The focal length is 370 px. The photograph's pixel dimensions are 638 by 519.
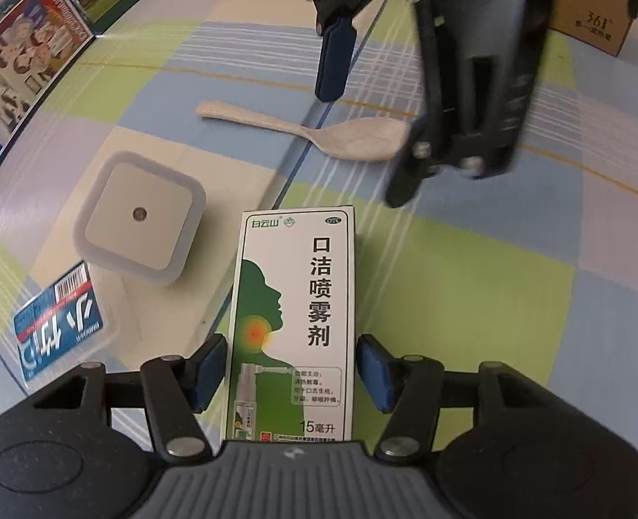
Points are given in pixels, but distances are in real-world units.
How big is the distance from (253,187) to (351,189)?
59 mm

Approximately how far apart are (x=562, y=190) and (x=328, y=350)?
0.170 m

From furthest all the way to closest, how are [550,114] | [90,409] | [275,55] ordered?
1. [275,55]
2. [550,114]
3. [90,409]

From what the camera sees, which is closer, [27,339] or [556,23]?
[27,339]

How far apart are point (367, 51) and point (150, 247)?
210mm

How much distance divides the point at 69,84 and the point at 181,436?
1.404 feet

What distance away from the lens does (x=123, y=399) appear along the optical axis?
0.280ft

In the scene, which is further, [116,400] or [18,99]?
[18,99]

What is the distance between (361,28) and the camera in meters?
0.258

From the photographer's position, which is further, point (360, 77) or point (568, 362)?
point (360, 77)

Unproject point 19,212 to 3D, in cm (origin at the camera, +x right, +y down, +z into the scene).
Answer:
(-27.4, -4.3, 25.1)

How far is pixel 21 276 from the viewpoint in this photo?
224 millimetres

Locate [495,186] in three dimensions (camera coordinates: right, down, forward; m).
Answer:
(0.102, -0.041, 0.190)

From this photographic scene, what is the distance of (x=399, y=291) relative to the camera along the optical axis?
180 millimetres

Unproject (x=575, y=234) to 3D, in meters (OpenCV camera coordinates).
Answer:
(0.147, -0.013, 0.171)

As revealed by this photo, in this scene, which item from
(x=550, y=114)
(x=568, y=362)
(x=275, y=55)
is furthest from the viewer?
(x=275, y=55)

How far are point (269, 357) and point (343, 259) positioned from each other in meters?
0.045

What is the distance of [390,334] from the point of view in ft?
0.566

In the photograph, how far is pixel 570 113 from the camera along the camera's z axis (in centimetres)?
19.9

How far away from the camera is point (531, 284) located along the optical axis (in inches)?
6.60

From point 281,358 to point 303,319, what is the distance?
0.016 meters

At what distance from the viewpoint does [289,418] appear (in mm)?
119

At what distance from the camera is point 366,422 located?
6.17 inches
